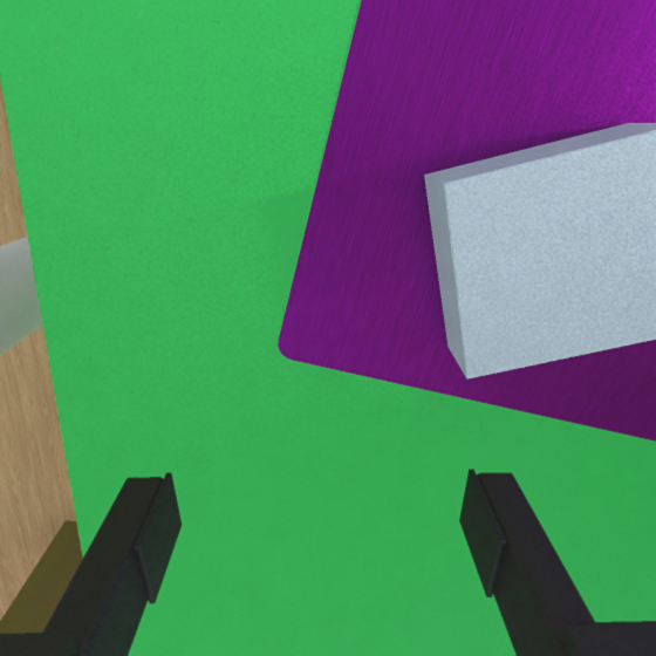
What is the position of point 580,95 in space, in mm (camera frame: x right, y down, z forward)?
(142, -131, 240)

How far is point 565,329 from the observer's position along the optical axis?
0.251 metres

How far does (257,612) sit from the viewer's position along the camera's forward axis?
43.2 centimetres

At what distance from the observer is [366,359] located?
1.014 feet

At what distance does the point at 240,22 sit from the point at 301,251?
4.92 inches

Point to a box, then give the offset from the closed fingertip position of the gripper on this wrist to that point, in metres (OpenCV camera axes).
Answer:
(547, 250), offset (0.121, -0.090, 0.111)

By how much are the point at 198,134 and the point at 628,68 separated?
0.793 feet

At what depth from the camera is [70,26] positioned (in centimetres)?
22.3

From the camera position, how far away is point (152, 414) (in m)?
0.327

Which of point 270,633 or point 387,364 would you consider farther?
point 270,633

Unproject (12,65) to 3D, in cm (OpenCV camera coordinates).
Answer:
(-17.0, -14.1, 23.0)

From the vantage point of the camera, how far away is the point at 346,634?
0.450 m

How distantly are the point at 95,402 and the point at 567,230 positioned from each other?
0.335 m

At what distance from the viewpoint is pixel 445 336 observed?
303mm

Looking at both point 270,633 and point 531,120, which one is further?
point 270,633

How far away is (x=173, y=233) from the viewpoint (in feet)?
0.883

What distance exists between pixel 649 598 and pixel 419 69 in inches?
21.15

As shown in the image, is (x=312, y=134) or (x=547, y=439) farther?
(x=547, y=439)
